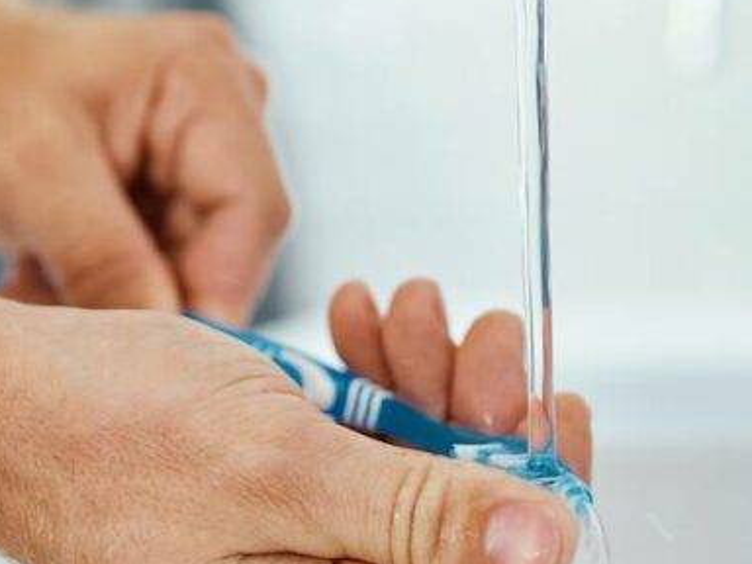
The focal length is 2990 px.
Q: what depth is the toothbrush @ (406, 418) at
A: 80.2 cm
